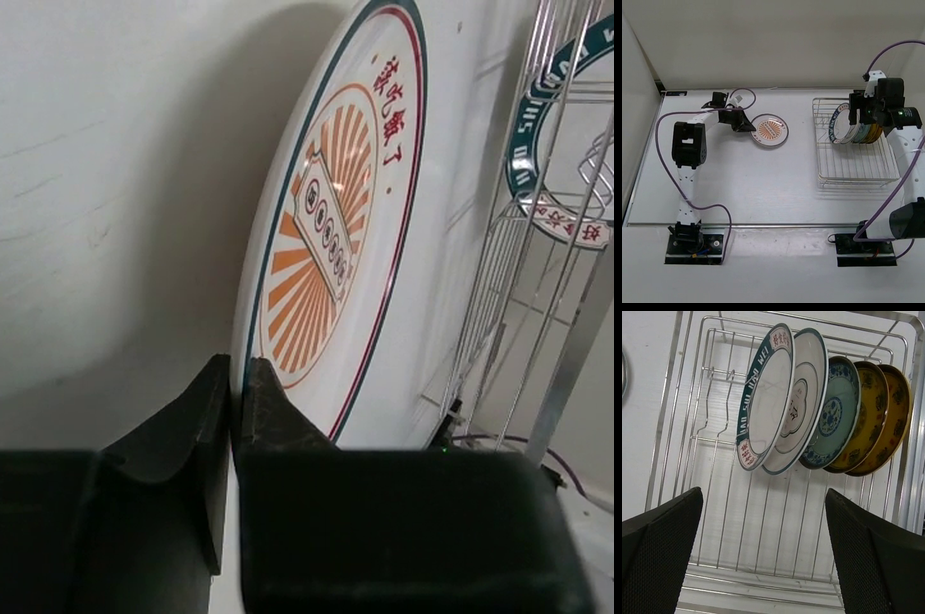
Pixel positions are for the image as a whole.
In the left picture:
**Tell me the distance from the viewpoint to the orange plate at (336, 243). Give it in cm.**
The camera is 20.3 centimeters from the orange plate at (336, 243).

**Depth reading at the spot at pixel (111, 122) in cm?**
About 10.5 centimeters from the camera.

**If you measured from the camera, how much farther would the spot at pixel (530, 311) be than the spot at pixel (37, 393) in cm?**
By about 74.5 centimeters.

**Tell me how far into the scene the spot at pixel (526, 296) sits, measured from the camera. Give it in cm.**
Maybe 83.9 centimeters.

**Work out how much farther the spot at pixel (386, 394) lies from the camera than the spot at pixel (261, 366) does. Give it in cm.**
Something like 26.8 centimeters.

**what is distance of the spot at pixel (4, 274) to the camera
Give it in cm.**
It's roughly 9.4 centimeters from the lens.

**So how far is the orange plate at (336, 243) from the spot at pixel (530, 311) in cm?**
I get 74.2 centimeters.

